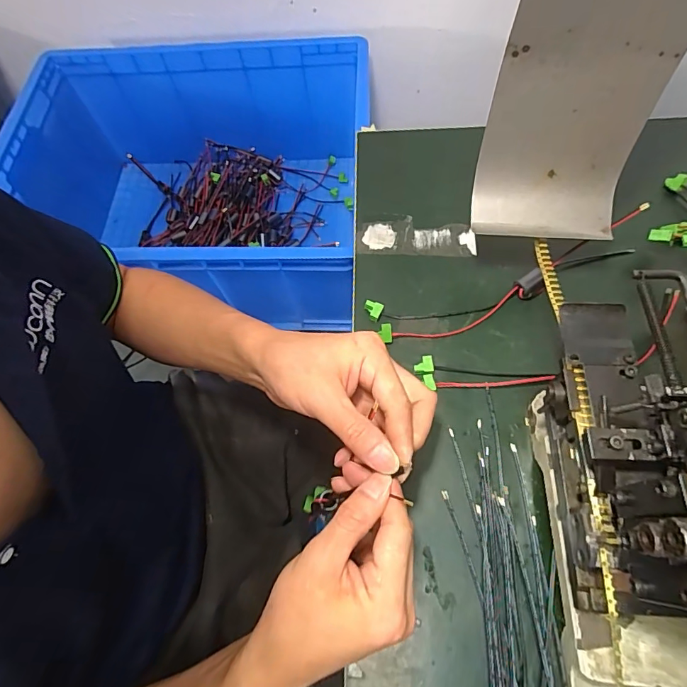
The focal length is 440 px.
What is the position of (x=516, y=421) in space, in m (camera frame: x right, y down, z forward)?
(0.152, 0.068, 0.390)

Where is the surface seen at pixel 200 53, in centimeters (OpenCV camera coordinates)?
(-22.6, -46.1, 67.5)

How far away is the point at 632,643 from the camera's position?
29.5 cm

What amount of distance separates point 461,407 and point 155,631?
34.0cm

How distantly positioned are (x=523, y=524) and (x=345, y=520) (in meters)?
0.168

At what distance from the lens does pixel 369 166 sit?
52.3 cm

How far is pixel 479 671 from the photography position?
32.0 centimetres

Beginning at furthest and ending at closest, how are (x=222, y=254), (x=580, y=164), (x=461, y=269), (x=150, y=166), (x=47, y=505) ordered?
(x=150, y=166) > (x=222, y=254) > (x=461, y=269) > (x=580, y=164) > (x=47, y=505)

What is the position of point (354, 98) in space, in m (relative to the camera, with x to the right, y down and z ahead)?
(0.019, -0.422, 0.737)

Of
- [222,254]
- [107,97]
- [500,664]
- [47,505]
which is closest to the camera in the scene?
[47,505]

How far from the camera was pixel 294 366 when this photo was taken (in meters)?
0.311

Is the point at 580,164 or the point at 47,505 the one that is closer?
the point at 47,505

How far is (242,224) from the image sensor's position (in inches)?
30.96

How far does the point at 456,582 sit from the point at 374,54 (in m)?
0.784

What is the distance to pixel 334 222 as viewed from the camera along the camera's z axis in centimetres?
80.0

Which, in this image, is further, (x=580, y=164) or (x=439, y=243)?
(x=439, y=243)

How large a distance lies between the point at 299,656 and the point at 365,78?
777mm

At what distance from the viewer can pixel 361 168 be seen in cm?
52.1

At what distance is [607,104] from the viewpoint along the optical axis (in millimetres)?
320

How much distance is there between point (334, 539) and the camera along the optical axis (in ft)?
0.884

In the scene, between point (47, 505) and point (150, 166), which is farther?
point (150, 166)

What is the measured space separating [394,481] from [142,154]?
33.88 inches

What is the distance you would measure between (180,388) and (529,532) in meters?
0.420
